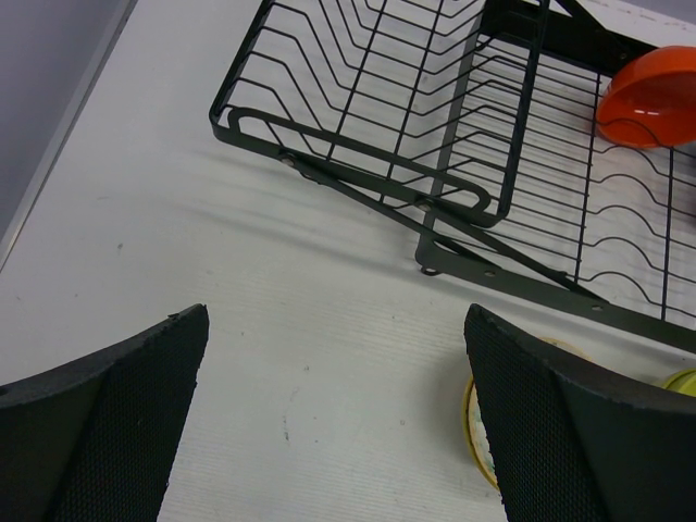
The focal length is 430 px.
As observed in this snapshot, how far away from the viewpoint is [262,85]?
395mm

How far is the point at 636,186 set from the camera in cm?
43.9

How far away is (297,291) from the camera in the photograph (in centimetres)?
37.6

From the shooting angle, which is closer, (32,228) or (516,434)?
(516,434)

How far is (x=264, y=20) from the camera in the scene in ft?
1.03

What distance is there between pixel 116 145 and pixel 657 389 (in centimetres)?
43.9

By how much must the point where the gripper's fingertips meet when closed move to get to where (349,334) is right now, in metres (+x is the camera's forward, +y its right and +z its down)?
(0.224, 0.003, 0.037)

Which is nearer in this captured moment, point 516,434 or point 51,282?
point 516,434

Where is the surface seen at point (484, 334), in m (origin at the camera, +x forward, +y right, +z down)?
(0.123, 0.038, 0.020)

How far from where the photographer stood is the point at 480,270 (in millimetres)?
348

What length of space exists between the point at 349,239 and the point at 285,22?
0.25 meters

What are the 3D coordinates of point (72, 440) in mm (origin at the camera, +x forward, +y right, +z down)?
(83, -56, 35)

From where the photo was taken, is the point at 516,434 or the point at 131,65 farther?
the point at 131,65

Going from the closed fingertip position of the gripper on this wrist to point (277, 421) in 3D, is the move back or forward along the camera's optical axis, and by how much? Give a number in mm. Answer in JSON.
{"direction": "forward", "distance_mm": 197}

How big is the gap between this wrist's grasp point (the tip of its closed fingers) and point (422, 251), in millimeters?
229

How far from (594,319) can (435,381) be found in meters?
0.15

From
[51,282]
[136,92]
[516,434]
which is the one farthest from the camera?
[136,92]

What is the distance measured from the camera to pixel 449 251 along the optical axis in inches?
13.46

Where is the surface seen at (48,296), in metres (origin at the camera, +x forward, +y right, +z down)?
(0.347, -0.254, 0.026)

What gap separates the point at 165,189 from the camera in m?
0.39

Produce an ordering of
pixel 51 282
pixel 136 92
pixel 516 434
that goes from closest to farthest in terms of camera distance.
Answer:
pixel 516 434, pixel 51 282, pixel 136 92

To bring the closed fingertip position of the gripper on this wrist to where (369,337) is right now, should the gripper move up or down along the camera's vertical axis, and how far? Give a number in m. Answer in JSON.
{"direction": "down", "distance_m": 0.040}

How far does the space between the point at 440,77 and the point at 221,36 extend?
23.5cm

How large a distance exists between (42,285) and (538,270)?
40.7 cm

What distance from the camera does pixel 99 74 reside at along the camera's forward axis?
1.346 feet

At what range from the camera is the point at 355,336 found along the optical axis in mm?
372

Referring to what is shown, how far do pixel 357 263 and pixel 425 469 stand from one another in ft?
0.60
